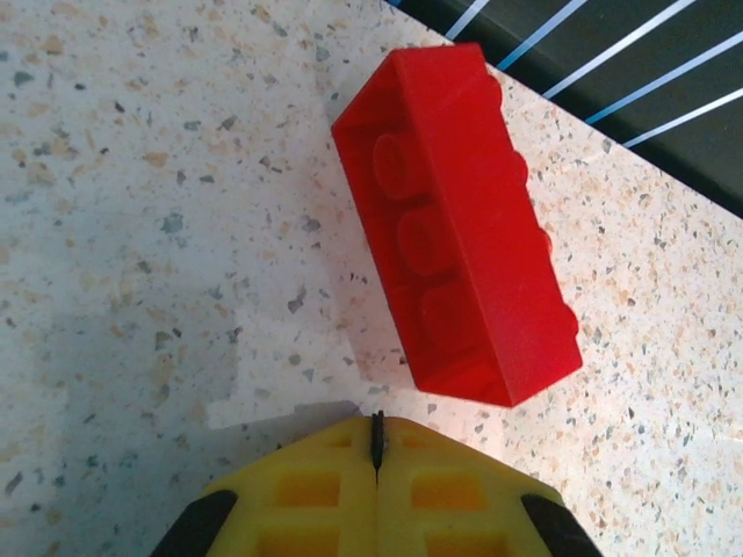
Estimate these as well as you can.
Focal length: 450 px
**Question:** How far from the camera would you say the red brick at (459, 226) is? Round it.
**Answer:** Approximately 8 centimeters.

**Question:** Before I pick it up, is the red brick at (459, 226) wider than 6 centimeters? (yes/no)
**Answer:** No

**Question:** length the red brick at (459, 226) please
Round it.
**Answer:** 6 centimeters or so.

